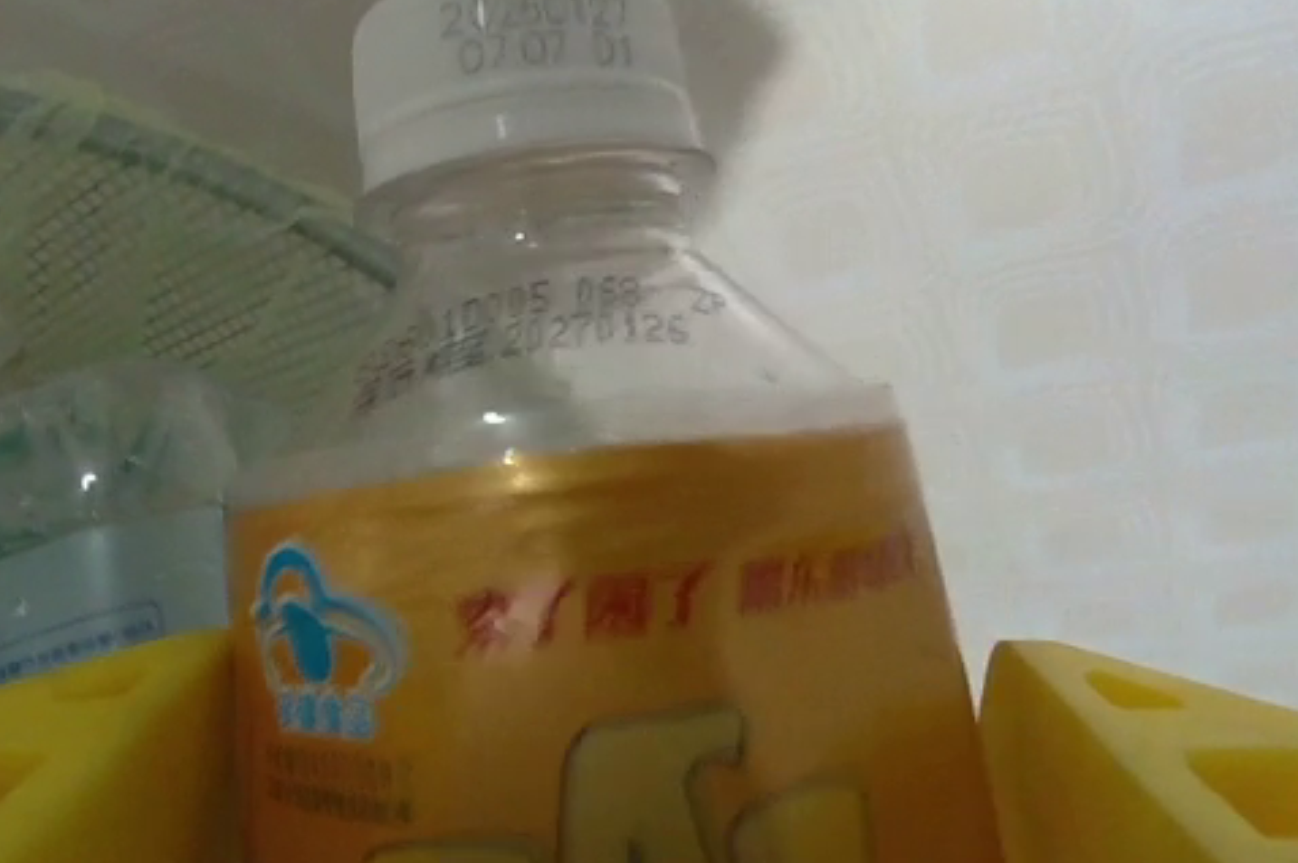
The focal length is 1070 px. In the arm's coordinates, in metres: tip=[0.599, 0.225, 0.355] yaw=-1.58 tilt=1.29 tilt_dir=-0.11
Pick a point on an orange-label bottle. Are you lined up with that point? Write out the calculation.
Orange-label bottle: at (587, 435)
Going straight down, the gripper lands at: (620, 692)
Gap right in the picture ≈ -0.012 m
Gap up in the picture ≈ 0.003 m
Picture right, in the arm's axes = (cos(yaw), sin(yaw)) = (cos(-1.58), sin(-1.58)) = (-0.009, -1.000)
Picture up, in the arm's axes = (-sin(yaw), cos(yaw)) = (1.000, -0.009)
Move = gap right × picture right + gap up × picture up = -0.012 × (-0.009, -1.000) + 0.003 × (1.000, -0.009) = (0.003, 0.012) m
New position = tip + move = (0.599, 0.225) + (0.003, 0.012) = (0.602, 0.237) m
Distance to move = √(0.003² + 0.012²) = 0.012 m
Lined up (within 0.02 m)? 0.012 < 0.02, so yes
